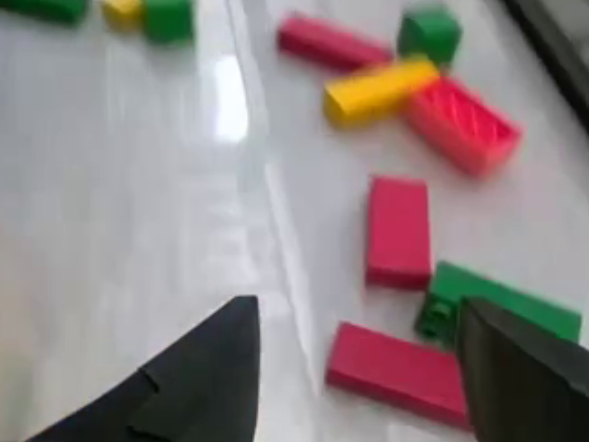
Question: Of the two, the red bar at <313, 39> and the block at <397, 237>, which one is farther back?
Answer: Comparing how far the red bar at <313, 39> and the block at <397, 237> are from the camera, the farther is the red bar.

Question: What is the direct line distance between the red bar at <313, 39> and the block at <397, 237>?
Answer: Straight-line distance, the red bar at <313, 39> to the block at <397, 237>: 16.6 cm.

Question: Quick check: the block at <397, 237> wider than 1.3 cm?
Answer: yes

